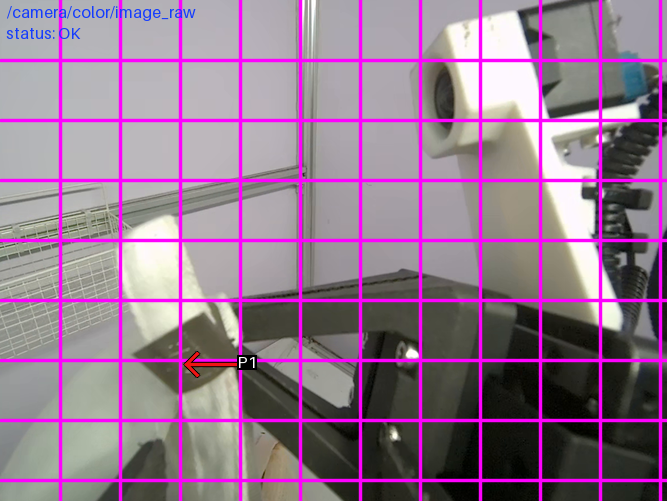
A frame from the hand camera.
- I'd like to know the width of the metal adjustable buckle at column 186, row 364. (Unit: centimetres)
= 1.9
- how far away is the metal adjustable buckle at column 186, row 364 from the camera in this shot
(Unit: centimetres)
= 9.1
